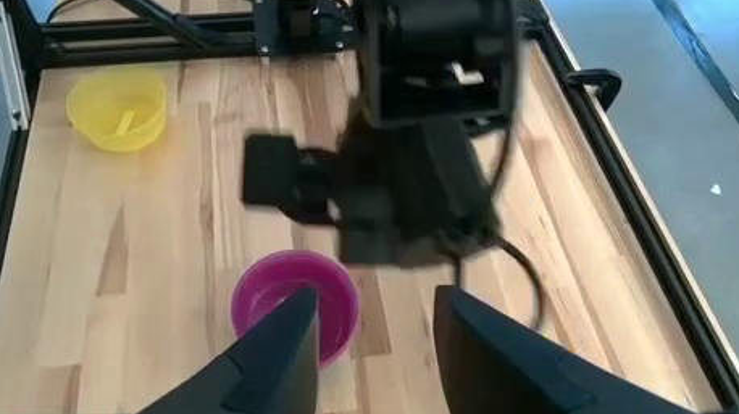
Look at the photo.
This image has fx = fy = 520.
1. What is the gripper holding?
Nothing that can be seen.
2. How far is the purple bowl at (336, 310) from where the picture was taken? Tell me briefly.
Its depth is about 20.5 in.
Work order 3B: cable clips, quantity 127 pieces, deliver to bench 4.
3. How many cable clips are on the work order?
The work order lists 127 cable clips.
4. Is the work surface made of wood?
Yes, it looks like wood.
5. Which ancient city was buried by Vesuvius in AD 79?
Pompeii
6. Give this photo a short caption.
Robot workspace with two colourful bowls
